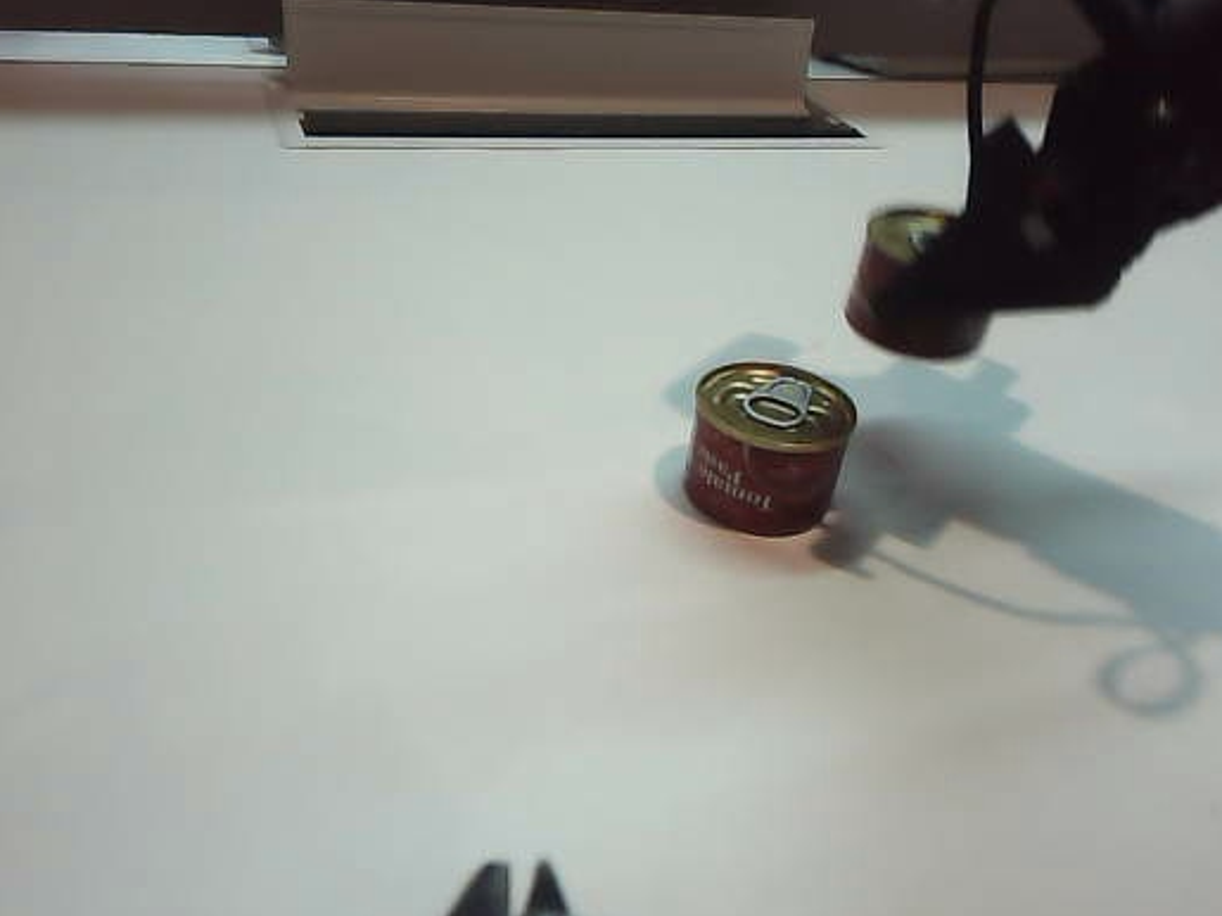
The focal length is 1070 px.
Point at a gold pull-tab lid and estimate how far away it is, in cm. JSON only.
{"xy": [774, 447], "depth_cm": 34.4}
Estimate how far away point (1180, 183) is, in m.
0.311
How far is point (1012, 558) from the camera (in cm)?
36.9
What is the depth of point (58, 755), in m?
0.262
